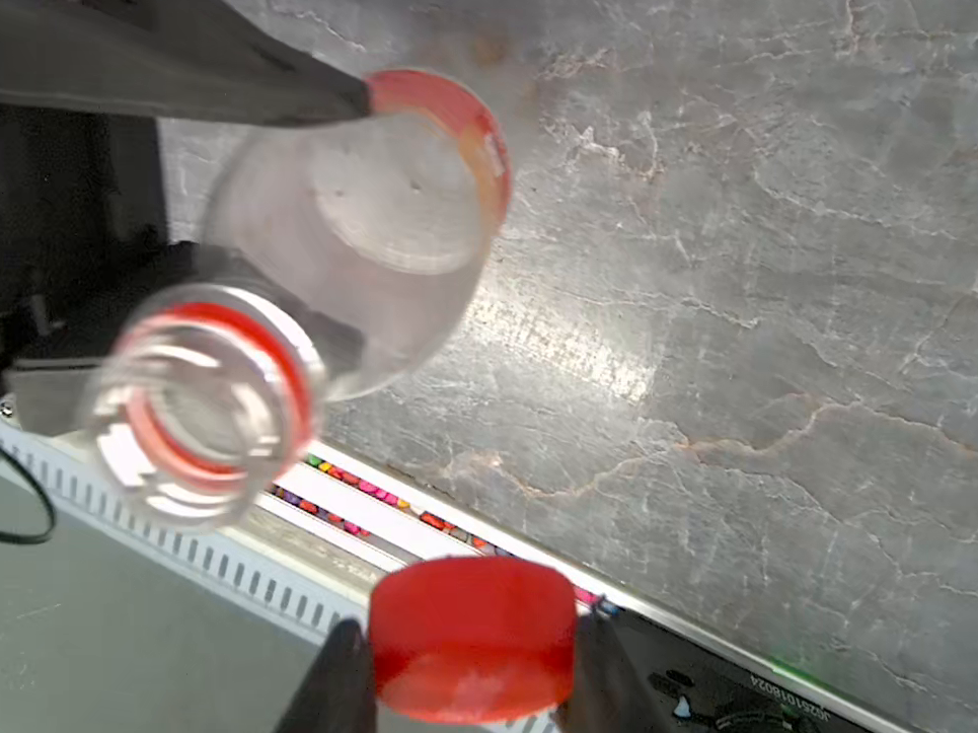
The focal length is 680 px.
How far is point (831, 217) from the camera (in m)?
0.29
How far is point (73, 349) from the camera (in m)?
0.17
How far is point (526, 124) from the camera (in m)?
0.31
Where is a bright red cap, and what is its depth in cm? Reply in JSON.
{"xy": [468, 619], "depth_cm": 8.7}
